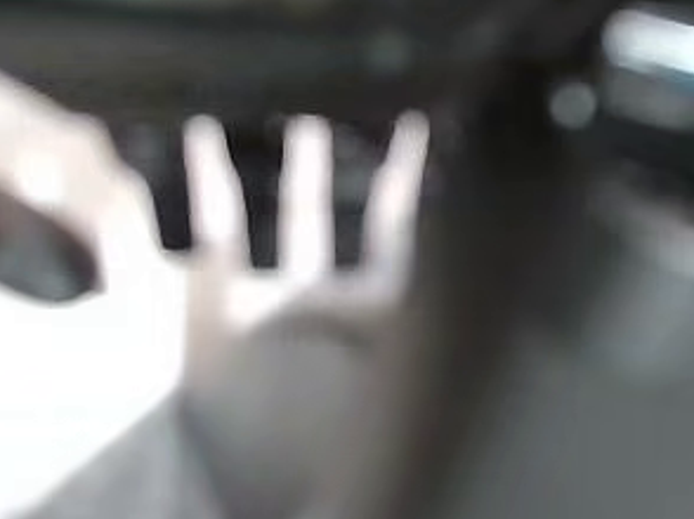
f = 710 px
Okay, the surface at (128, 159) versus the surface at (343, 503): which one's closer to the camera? surface at (343, 503)
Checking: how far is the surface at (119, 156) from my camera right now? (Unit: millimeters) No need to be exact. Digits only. 166
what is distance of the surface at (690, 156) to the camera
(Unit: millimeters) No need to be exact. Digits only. 49
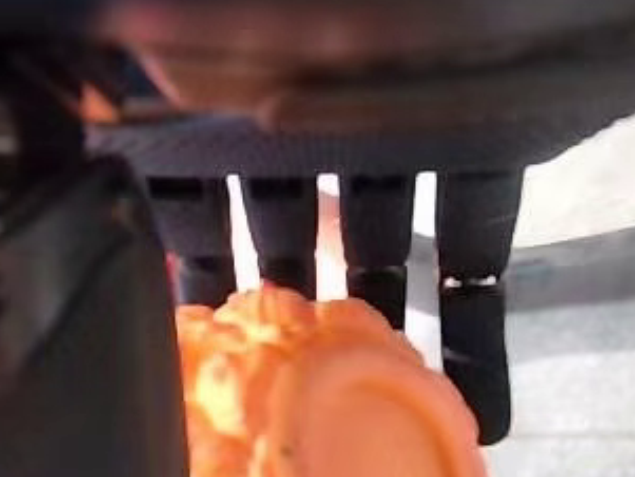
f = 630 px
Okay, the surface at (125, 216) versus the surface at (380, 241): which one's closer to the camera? surface at (125, 216)
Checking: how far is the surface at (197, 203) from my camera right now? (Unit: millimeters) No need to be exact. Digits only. 125
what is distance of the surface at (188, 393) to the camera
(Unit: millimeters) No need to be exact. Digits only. 104
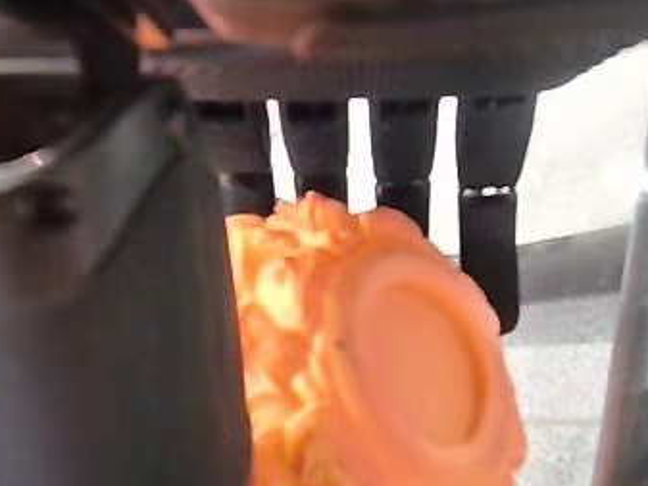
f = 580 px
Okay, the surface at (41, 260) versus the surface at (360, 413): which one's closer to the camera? surface at (41, 260)
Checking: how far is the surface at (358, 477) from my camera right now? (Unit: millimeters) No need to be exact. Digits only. 91
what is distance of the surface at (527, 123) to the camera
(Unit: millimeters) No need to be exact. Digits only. 112
